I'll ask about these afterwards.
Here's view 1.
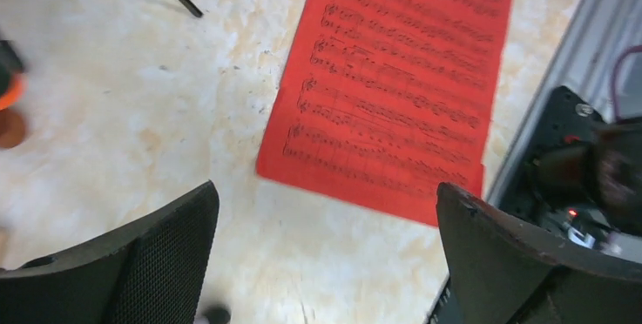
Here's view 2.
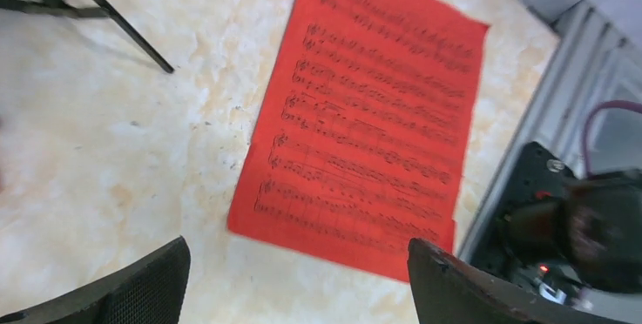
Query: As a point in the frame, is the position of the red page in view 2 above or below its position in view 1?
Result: below
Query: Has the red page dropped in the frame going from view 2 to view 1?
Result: no
